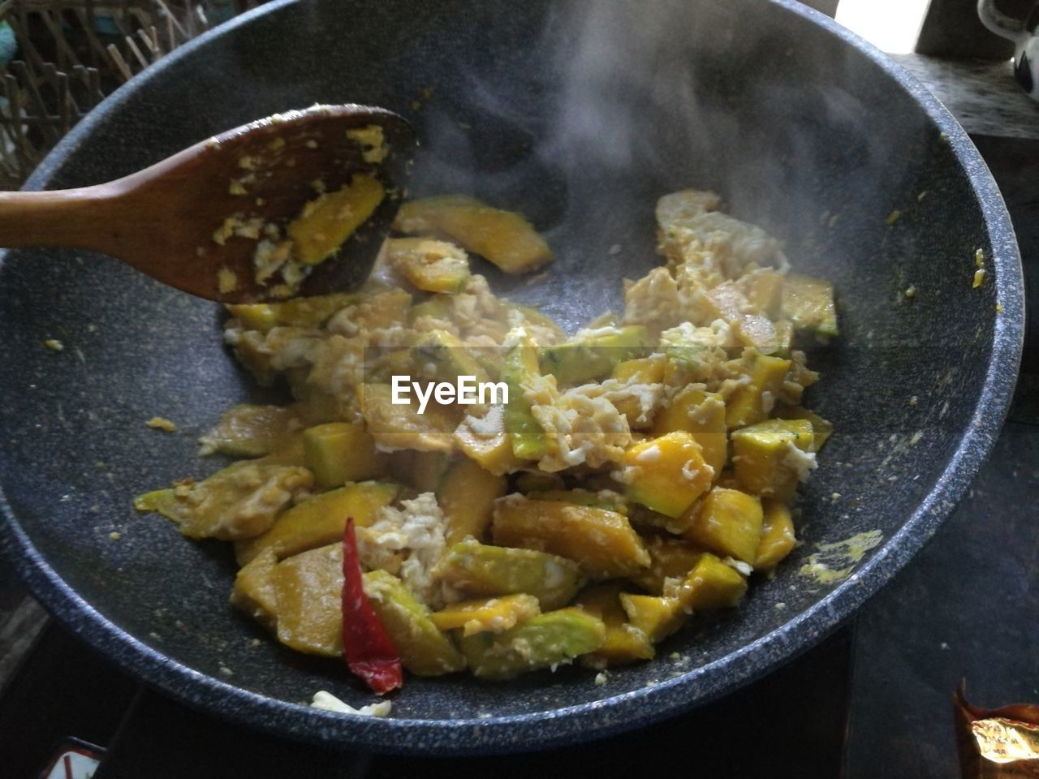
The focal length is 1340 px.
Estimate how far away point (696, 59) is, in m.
0.52
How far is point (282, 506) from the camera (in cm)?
44.7
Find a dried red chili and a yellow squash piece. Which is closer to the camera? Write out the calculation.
Dried red chili: pixel (366, 626), depth ≈ 40.5 cm
Yellow squash piece: pixel (230, 501), depth ≈ 45.1 cm
Comparison: 40.5 < 45.1
Closer to the camera: dried red chili
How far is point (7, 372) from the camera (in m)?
0.43
